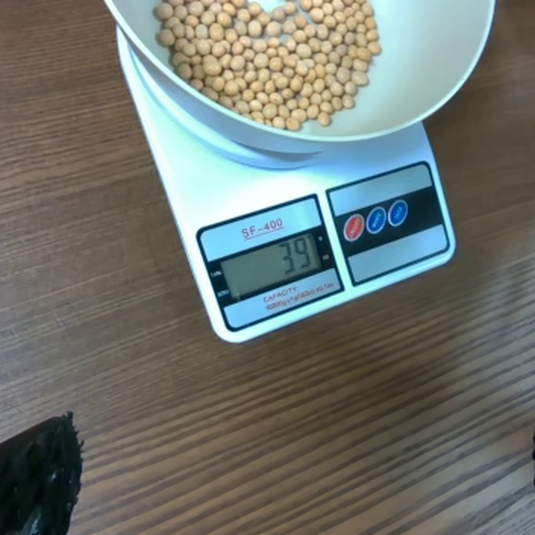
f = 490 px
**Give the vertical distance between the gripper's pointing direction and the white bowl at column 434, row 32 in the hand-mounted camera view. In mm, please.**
Up 73 mm

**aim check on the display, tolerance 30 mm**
No

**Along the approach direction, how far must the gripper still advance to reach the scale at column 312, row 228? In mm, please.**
178 mm

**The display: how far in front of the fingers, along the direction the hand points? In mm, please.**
164 mm

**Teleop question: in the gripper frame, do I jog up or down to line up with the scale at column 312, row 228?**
Down

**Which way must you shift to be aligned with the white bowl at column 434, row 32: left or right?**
Right

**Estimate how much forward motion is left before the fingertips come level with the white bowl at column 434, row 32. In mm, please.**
190 mm

